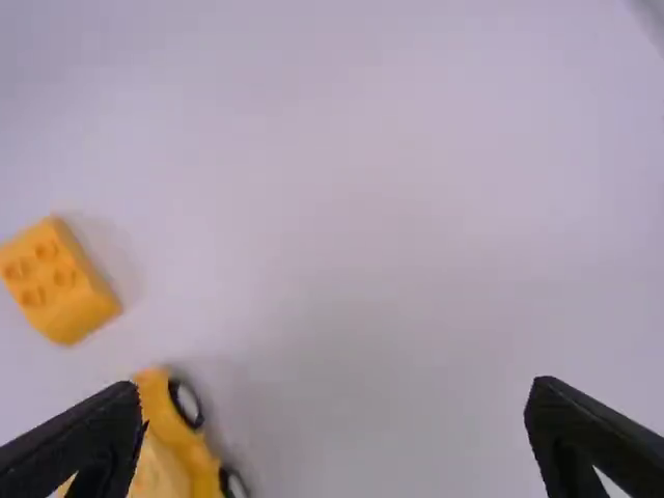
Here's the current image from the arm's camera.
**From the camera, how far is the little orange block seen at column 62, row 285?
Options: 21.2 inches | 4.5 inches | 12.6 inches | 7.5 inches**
7.5 inches

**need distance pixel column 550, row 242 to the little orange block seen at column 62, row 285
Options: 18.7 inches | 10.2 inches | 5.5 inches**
10.2 inches

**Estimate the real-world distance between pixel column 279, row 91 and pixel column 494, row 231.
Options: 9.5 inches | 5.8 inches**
5.8 inches

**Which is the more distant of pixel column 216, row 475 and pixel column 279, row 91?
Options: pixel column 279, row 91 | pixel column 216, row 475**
pixel column 279, row 91

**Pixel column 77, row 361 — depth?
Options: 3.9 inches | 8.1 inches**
8.1 inches

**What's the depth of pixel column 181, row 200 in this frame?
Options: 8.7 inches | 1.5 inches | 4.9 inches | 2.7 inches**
8.7 inches

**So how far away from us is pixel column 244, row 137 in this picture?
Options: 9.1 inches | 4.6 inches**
9.1 inches

